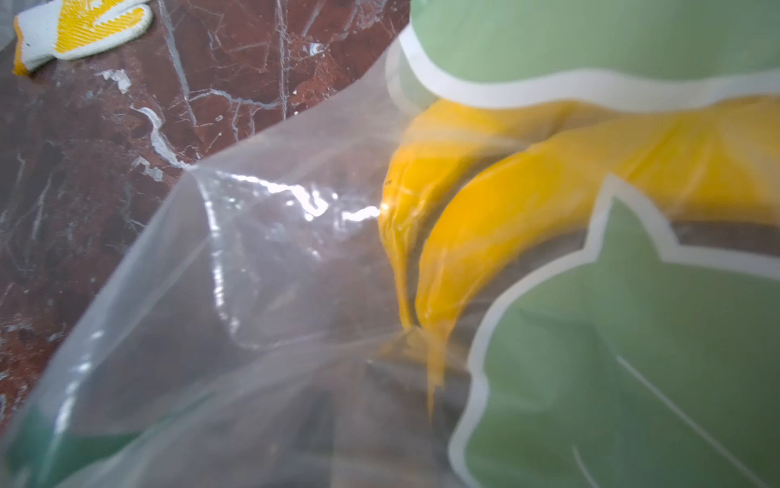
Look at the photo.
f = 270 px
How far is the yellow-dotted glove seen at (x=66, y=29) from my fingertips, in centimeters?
42.8
